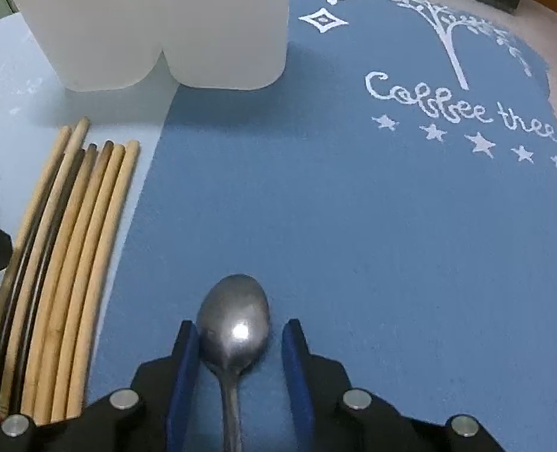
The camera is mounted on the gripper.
farther from camera: the spot at column 334, row 402 or the spot at column 278, row 169? Reply in plain English.
=> The spot at column 278, row 169 is deeper.
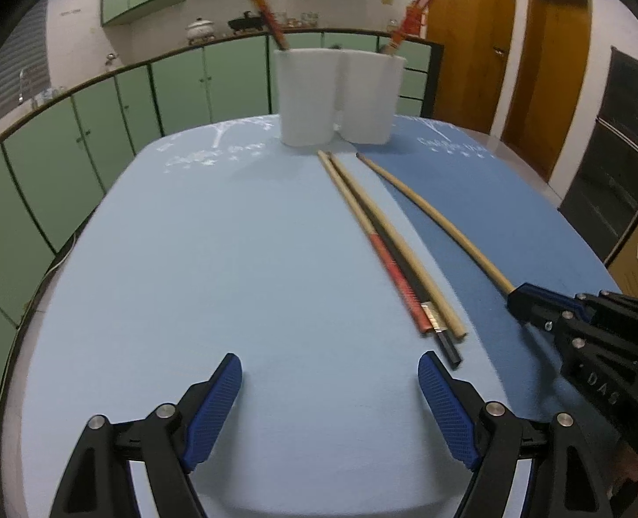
farther from camera: the spot at column 539, row 174 or the spot at column 539, row 370? Reply in plain English.
=> The spot at column 539, row 174 is deeper.
